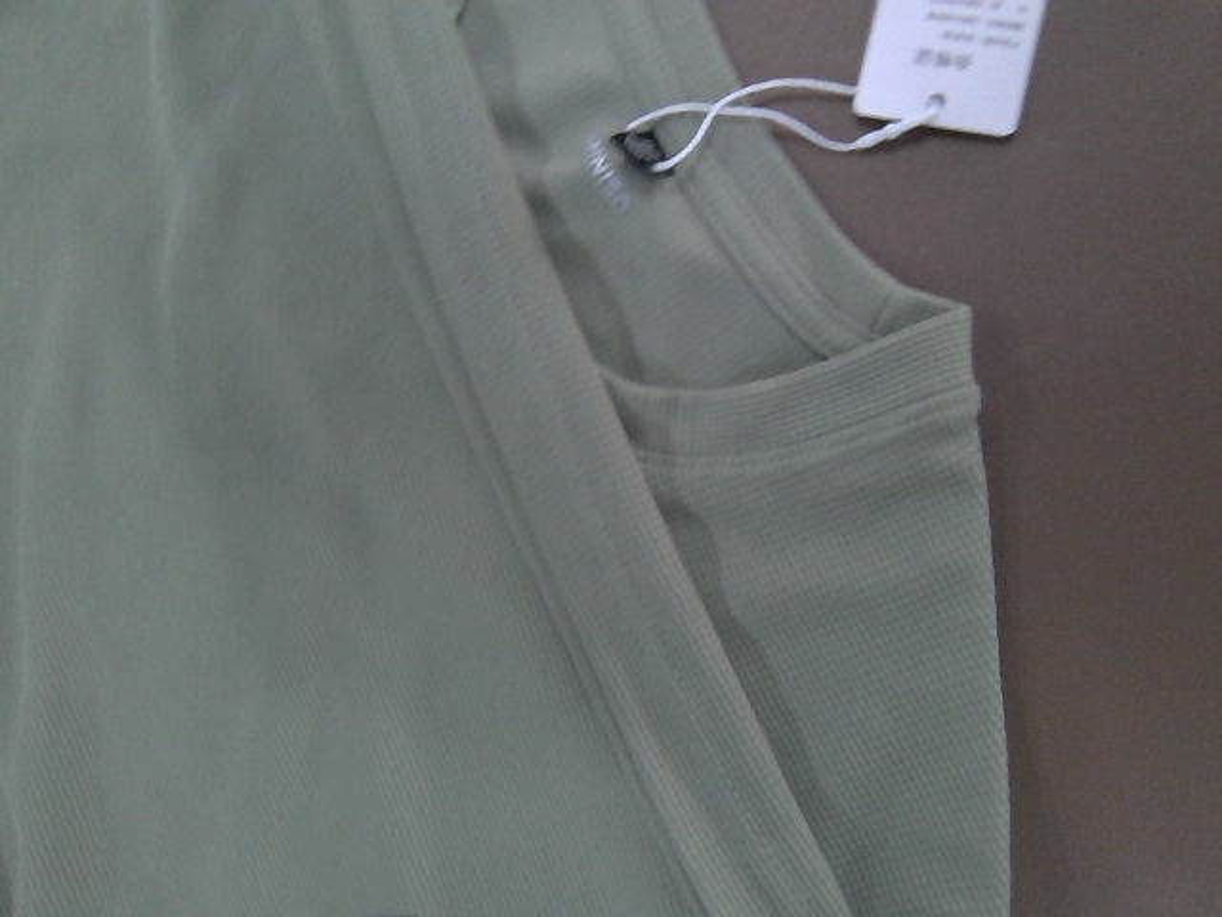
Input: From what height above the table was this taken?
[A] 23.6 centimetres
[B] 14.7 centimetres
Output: [A]
